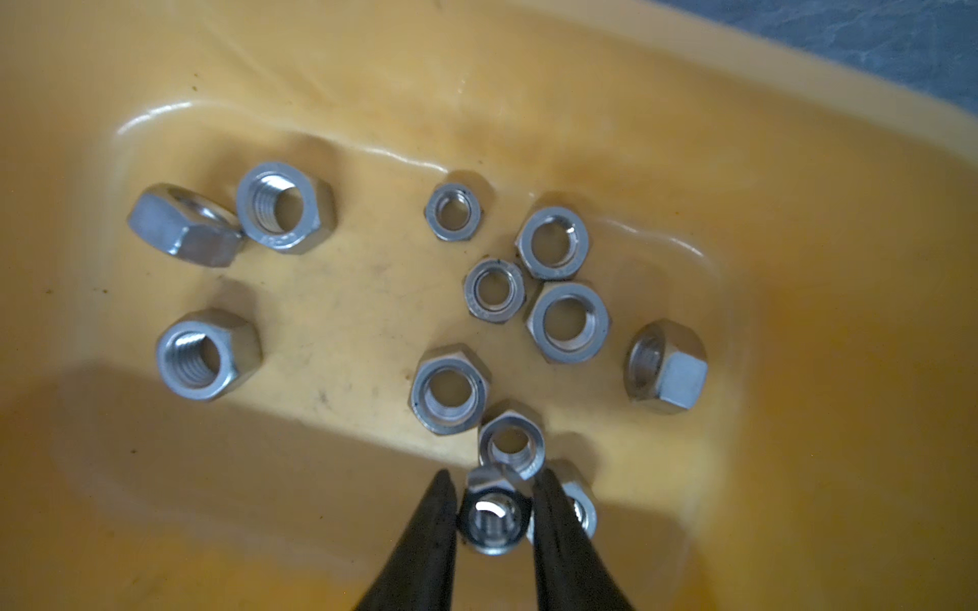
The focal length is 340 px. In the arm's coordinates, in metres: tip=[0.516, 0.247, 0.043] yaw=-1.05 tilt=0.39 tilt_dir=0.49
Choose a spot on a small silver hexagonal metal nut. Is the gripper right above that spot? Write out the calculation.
Small silver hexagonal metal nut: pixel (273, 176)
Going straight down, the gripper lands at: (492, 493)
Error right in the image ≈ -0.066 m
Error up in the image ≈ 0.083 m
Image right, in the arm's axes = (cos(yaw), sin(yaw)) = (cos(-1.05), sin(-1.05)) = (0.498, -0.867)
Image up, in the arm's axes = (-sin(yaw), cos(yaw)) = (0.867, 0.498)
Move = error right × image right + error up × image up = -0.066 × (0.498, -0.867) + 0.083 × (0.867, 0.498) = (0.039, 0.099) m
Target = tip + move = (0.516, 0.247) + (0.039, 0.099) = (0.555, 0.346) m
Distance to move = √(0.039² + 0.099²) = 0.106 m
Lined up (within 0.02 m)? 0.106 ≥ 0.02, so no
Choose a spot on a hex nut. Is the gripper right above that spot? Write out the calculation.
Hex nut: pixel (667, 367)
Going straight down, the gripper lands at: (492, 493)
Error right in the image ≈ 0.049 m
Error up in the image ≈ 0.032 m
Image right, in the arm's axes = (cos(yaw), sin(yaw)) = (cos(-1.05), sin(-1.05)) = (0.498, -0.867)
Image up, in the arm's axes = (-sin(yaw), cos(yaw)) = (0.867, 0.498)
Move = error right × image right + error up × image up = 0.049 × (0.498, -0.867) + 0.032 × (0.867, 0.498) = (0.052, -0.027) m
Target = tip + move = (0.516, 0.247) + (0.052, -0.027) = (0.568, 0.220) m
Distance to move = √(0.052² + (-0.027)²) = 0.059 m
Lined up (within 0.02 m)? 0.059 ≥ 0.02, so no
